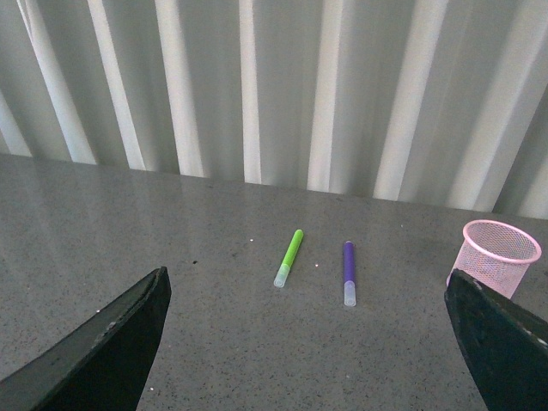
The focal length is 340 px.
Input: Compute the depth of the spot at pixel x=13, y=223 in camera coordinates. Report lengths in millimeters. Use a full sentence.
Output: The distance between the lens and the spot at pixel x=13, y=223 is 614 mm.
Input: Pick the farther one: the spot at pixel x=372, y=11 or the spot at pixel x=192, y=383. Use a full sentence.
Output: Looking at the spot at pixel x=372, y=11 and the spot at pixel x=192, y=383, the one further back is the spot at pixel x=372, y=11.
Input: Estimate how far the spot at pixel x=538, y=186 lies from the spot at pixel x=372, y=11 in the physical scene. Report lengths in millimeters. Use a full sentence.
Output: The 3D distance between the spot at pixel x=372, y=11 and the spot at pixel x=538, y=186 comes to 465 mm.
